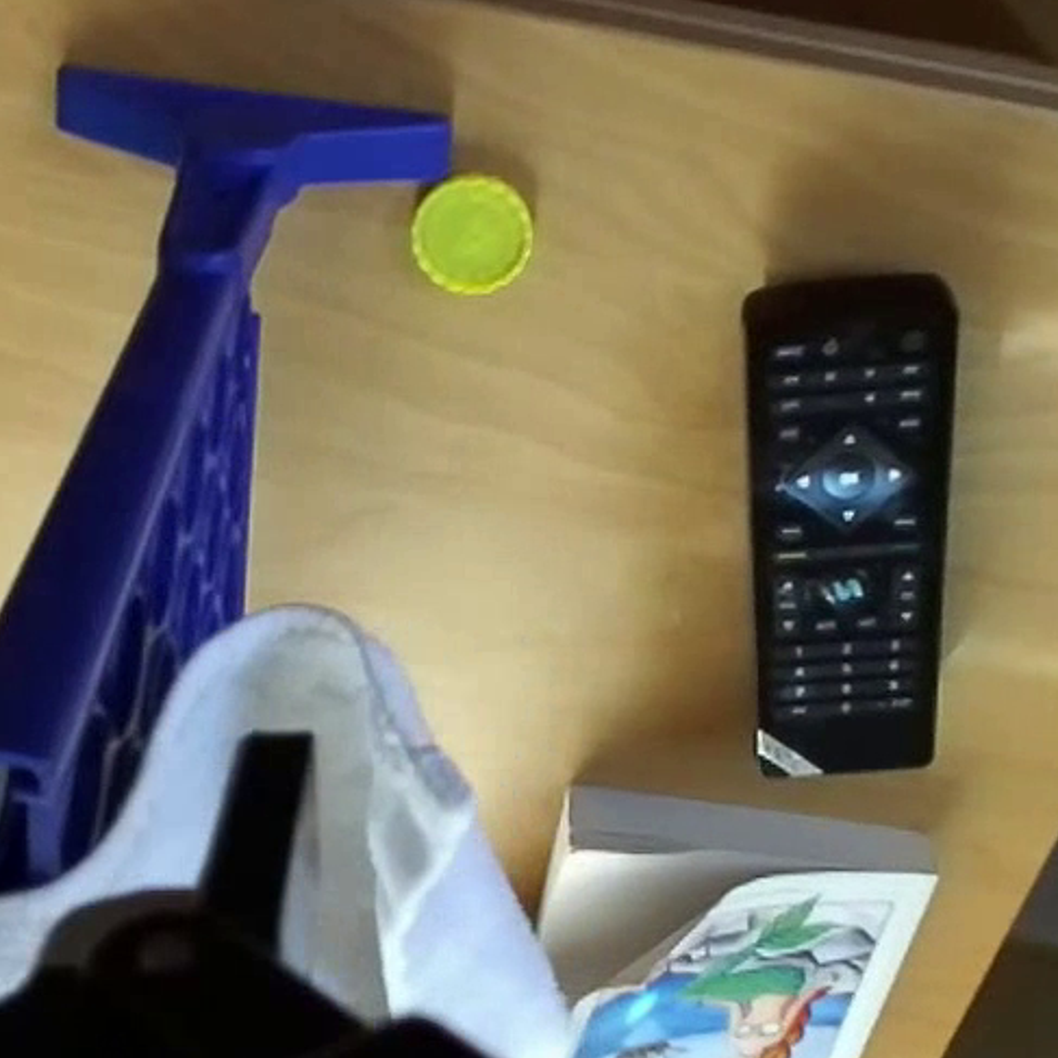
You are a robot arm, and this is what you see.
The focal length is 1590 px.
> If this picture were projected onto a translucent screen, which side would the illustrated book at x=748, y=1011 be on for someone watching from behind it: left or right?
left
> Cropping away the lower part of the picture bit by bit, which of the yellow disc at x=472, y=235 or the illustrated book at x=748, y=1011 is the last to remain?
the yellow disc
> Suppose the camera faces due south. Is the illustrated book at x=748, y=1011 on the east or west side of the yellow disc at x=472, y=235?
west
